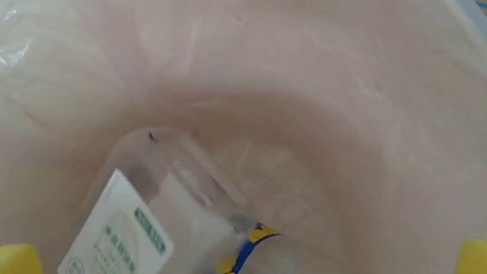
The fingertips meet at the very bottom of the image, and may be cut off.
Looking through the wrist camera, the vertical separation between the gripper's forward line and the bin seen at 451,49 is 3.1 cm up.
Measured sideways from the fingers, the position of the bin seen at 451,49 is 5.5 cm to the right.
